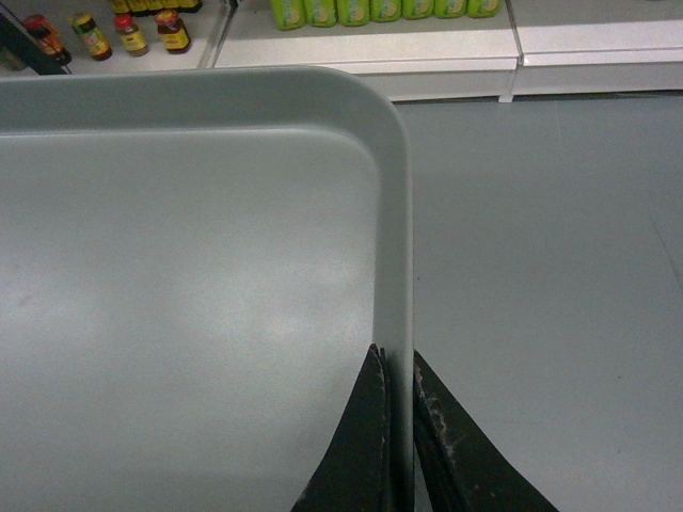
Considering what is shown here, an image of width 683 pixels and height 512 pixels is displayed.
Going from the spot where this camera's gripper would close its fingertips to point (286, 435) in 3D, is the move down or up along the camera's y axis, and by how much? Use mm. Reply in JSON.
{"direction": "down", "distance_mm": 20}

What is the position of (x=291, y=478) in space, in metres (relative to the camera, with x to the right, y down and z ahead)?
(-0.014, 0.051, 0.101)

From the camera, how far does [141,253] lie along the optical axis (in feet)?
0.39

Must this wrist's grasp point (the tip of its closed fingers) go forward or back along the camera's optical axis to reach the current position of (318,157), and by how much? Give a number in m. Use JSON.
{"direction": "forward", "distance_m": 0.026}

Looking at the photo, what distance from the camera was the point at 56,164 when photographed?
0.14 m

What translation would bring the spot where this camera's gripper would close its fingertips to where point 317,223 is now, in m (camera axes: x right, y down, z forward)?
(-0.018, -0.034, 0.017)

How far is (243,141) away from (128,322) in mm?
63

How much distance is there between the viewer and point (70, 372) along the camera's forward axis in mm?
110

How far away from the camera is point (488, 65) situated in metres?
1.20

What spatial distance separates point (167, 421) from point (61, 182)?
8.5 cm

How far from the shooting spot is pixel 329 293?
4.27 inches

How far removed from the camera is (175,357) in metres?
0.11

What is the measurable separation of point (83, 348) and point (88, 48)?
1.57 meters

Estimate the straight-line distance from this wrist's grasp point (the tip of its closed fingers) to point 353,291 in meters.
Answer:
0.02

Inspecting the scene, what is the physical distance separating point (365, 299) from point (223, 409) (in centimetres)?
4.3

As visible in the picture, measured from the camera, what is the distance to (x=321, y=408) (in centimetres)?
10.5

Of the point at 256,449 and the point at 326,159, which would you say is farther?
the point at 326,159

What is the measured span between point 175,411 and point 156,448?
0.01 meters

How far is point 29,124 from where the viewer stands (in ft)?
0.47

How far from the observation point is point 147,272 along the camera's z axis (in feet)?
0.39

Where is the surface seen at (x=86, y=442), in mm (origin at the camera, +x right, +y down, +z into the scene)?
(-65, 44, 105)

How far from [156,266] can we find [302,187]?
0.152ft

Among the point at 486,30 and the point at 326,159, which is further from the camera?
the point at 486,30

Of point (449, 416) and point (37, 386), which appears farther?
point (37, 386)

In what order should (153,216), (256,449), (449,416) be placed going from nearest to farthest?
(449,416), (256,449), (153,216)

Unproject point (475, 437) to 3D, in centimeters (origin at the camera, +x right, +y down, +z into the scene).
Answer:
(2.1, 2.9, 7.0)

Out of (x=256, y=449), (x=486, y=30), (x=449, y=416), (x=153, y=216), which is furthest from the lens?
(x=486, y=30)
